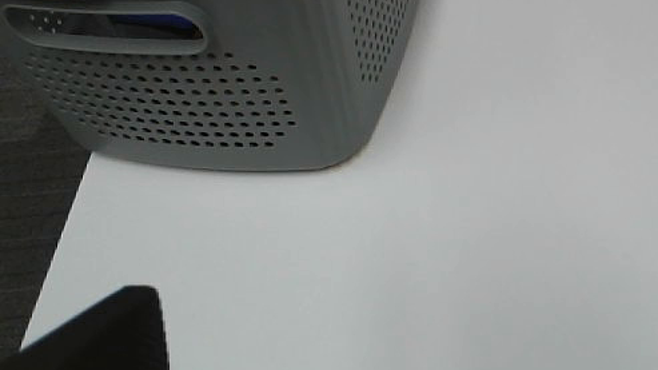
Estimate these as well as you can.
Query: How far forward of the tool tip is the grey perforated basket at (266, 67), along the tool axis in centimetres?
Result: 27.5
Query: Quick one: is the grey perforated basket leftward of the tool tip?
Result: yes
